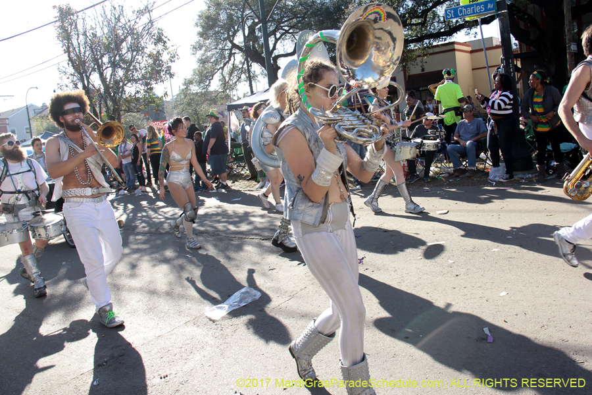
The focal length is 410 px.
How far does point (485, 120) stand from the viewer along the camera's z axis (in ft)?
58.7

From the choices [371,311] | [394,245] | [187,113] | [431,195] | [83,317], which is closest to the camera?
[371,311]

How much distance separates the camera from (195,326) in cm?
380

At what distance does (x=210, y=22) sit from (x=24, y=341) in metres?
25.5

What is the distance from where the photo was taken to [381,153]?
8.06 feet

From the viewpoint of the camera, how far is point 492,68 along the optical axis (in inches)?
1222

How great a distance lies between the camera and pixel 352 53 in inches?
90.4

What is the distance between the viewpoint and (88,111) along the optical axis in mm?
4285

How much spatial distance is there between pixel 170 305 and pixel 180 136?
287 centimetres

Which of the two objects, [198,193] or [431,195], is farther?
[198,193]

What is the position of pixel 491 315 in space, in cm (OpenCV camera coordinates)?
(156, 94, 331)

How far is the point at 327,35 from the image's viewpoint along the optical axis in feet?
8.44

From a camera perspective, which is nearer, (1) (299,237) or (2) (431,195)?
(1) (299,237)

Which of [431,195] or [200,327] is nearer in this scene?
[200,327]

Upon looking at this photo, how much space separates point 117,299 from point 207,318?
143 cm

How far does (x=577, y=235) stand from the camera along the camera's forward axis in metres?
3.53

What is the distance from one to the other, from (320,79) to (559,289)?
287cm

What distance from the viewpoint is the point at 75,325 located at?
4.15 m

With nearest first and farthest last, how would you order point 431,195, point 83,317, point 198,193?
1. point 83,317
2. point 431,195
3. point 198,193

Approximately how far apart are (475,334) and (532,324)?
43cm

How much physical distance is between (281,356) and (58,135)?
295 cm

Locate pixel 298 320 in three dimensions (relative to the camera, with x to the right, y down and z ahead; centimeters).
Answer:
(2, 109, 366)

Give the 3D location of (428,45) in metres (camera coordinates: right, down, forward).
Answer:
(6.03, -6.93, 18.86)
